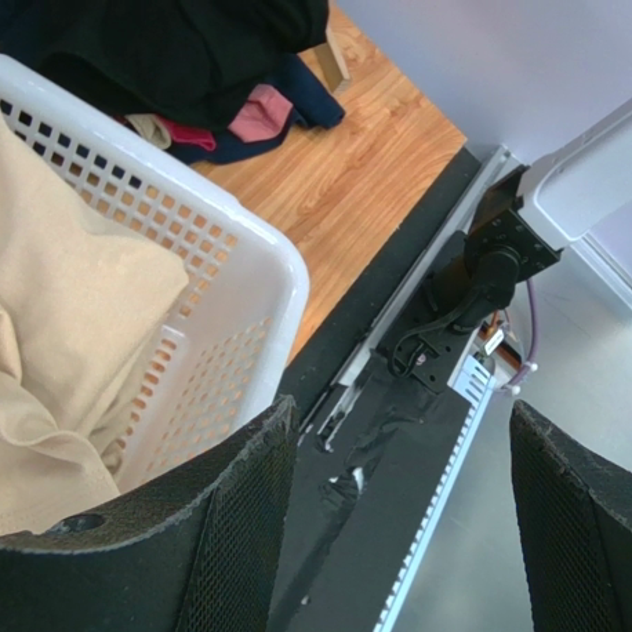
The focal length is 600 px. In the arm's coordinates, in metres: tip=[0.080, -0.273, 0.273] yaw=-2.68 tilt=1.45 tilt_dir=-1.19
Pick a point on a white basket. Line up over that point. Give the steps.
White basket: pixel (225, 264)
Going straight down, the gripper lands at: (142, 570)
Offset right in the image ≈ -0.006 m (measured parallel to the ground, though from here the point appears right of the landing spot)
Offset up in the image ≈ 0.172 m
Image right, in the arm's axes = (cos(yaw), sin(yaw)) = (cos(-2.68), sin(-2.68)) = (-0.895, -0.445)
Image up, in the arm's axes = (-sin(yaw), cos(yaw)) = (0.445, -0.895)
Move = offset right · image right + offset up · image up = -0.006 · (-0.895, -0.445) + 0.172 · (0.445, -0.895) = (0.082, -0.151) m
New position = tip + move = (0.080, -0.273) + (0.082, -0.151) = (0.162, -0.424) m
Length of the move = √(0.082² + (-0.151)²) = 0.172 m
Already lined up (within 0.02 m)? 0.172 ≥ 0.02, so no
